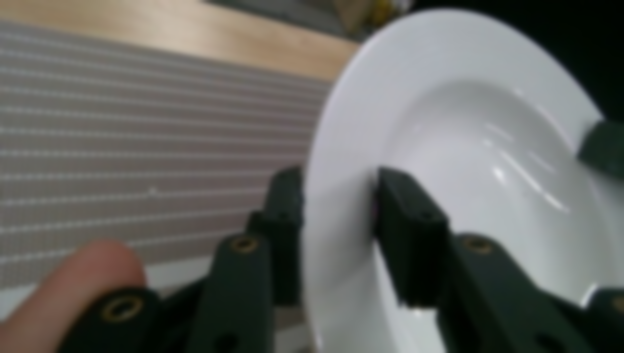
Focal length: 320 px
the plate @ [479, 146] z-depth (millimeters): 167
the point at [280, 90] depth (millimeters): 267
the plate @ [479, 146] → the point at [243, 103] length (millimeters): 160
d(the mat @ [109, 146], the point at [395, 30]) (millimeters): 156
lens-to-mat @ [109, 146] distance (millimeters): 173
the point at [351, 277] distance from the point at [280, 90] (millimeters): 206
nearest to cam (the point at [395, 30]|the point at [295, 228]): point at [295, 228]
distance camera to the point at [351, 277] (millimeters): 90
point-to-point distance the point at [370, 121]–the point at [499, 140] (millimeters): 105
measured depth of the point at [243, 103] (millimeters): 238
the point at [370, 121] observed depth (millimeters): 103
